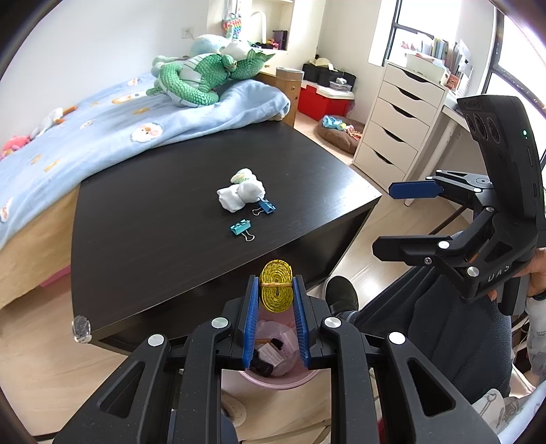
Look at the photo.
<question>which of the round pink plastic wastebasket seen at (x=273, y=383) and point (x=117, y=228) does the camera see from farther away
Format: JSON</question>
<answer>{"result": "round pink plastic wastebasket seen at (x=273, y=383)"}</answer>
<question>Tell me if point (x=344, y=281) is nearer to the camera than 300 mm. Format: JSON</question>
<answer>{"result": false}</answer>
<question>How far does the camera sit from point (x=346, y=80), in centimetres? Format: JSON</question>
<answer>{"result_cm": 136}</answer>
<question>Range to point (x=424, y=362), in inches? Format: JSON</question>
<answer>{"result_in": 2}</answer>
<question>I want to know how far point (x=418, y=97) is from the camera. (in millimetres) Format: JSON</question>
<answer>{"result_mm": 652}</answer>
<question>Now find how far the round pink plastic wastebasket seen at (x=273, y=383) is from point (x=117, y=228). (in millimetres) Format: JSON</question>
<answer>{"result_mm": 399}</answer>
